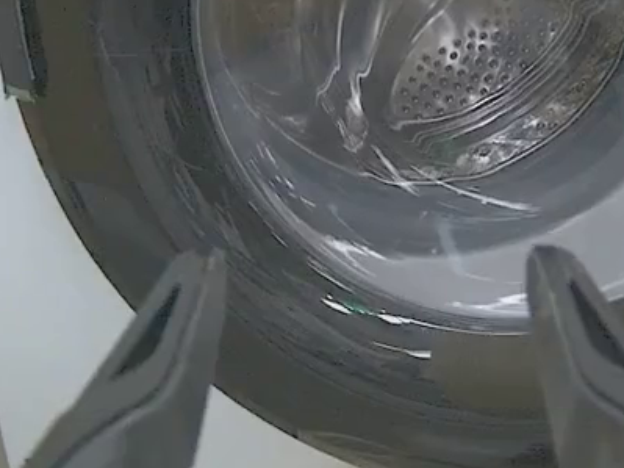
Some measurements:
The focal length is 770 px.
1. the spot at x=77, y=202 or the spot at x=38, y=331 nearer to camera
spot at x=77, y=202
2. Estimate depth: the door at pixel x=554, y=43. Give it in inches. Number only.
19.4
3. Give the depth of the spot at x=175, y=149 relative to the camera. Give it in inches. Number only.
18.2
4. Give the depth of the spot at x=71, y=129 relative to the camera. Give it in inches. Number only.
17.3
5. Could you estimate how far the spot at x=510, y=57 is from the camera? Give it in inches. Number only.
19.7
